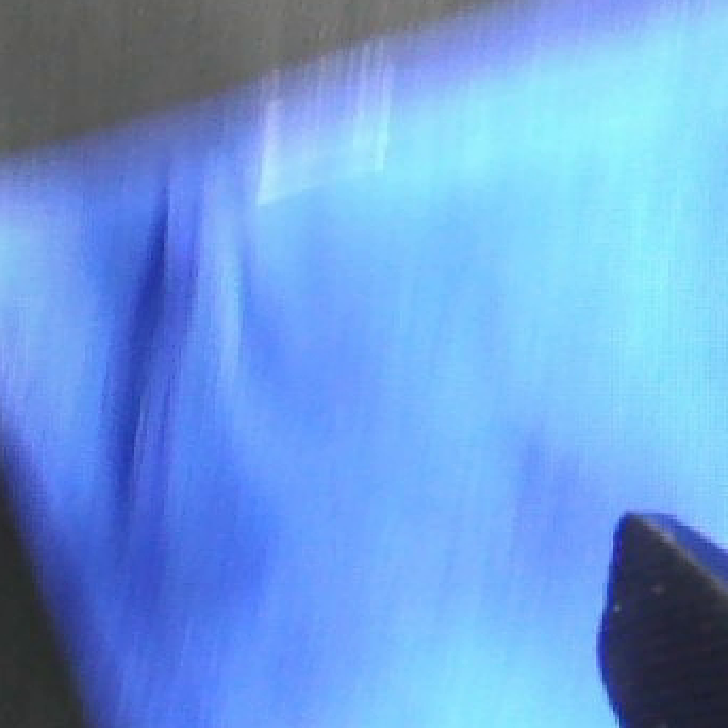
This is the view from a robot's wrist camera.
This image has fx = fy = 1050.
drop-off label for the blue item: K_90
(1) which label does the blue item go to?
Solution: K_90
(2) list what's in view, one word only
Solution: Fabric
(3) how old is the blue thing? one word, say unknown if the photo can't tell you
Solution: Unknown
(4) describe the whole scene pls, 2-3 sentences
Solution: A blurry, bright blue sheet that looks like fabric fills most of the frame, with creases on the left and a pale, see-through-looking patch at its top edge. Dull grey background shows at the top left and a dark area at the lower left. A dark, pointed shape, probably part of the gripper, sticks in at the lower right.
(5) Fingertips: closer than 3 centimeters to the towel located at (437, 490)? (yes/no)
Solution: no
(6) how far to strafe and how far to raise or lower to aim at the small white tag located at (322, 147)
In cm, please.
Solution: right 1.2 centimeters; up 3.4 centimeters
